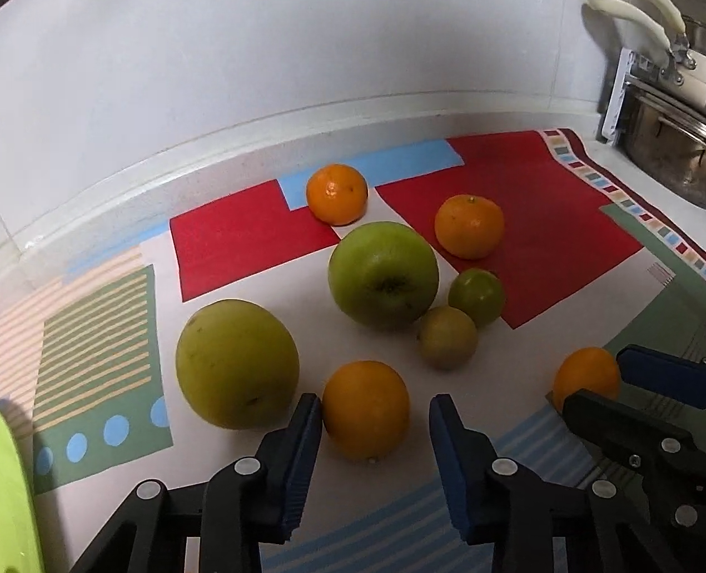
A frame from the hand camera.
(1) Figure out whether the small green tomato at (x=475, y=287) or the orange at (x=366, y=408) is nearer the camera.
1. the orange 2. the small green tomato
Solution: 1
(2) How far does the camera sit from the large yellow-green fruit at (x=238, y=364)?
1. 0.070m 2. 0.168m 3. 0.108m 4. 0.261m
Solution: 3
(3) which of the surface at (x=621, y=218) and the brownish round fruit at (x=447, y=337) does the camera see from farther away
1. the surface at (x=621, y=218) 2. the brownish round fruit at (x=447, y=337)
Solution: 1
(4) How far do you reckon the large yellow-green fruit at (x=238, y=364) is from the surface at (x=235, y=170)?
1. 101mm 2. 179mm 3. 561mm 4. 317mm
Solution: 2
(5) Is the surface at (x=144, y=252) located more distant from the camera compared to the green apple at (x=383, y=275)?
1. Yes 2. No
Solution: 1
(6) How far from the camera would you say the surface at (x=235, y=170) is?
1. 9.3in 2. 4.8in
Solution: 1
